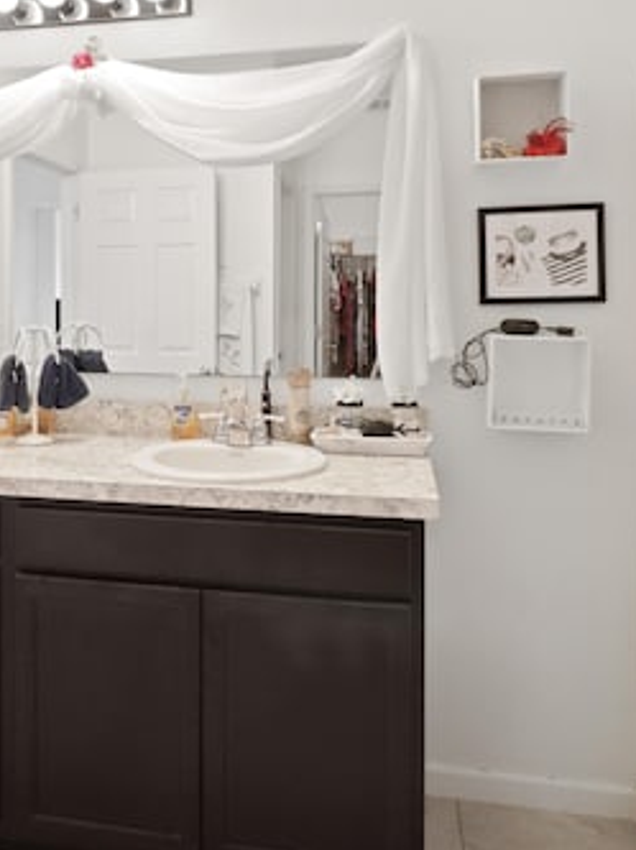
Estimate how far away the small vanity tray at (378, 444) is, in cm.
201.4
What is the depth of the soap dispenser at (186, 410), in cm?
223.0
